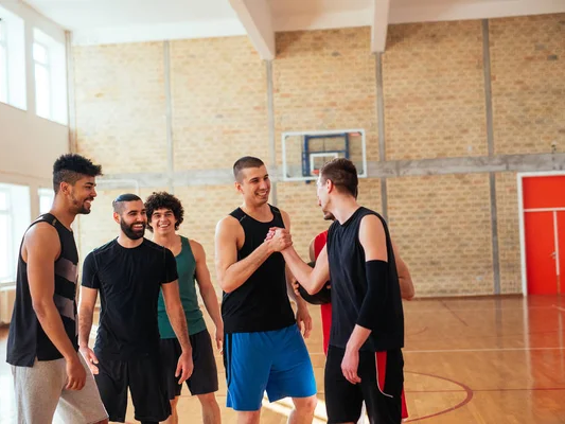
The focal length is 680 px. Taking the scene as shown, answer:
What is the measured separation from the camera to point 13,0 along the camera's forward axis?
1270cm

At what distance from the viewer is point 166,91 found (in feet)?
47.7

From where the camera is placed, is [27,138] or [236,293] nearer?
[236,293]

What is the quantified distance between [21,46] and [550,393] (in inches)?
448

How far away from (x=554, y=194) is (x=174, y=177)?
7865mm

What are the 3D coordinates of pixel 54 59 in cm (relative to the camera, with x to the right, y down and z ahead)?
(-489, -327, 1455)

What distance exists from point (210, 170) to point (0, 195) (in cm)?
415

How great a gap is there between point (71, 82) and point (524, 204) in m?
9.93

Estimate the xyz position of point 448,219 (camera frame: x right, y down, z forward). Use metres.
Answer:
(3.40, 0.16, 13.96)

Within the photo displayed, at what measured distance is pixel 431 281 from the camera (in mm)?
13961

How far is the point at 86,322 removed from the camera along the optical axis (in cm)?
368

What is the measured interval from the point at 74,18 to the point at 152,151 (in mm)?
3129

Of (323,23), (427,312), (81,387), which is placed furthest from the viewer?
(323,23)

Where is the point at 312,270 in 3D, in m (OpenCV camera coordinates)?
(0.14, 0.28, 3.25)

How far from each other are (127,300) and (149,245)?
0.32 metres

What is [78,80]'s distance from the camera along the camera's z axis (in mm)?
14772

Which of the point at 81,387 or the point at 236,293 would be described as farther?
the point at 236,293

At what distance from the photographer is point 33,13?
13.4m

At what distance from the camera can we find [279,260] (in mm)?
3668

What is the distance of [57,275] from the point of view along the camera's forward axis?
9.74 feet

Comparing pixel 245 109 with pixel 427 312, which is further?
pixel 245 109

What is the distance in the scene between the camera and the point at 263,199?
361 cm

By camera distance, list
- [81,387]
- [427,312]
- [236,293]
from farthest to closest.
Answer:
1. [427,312]
2. [236,293]
3. [81,387]
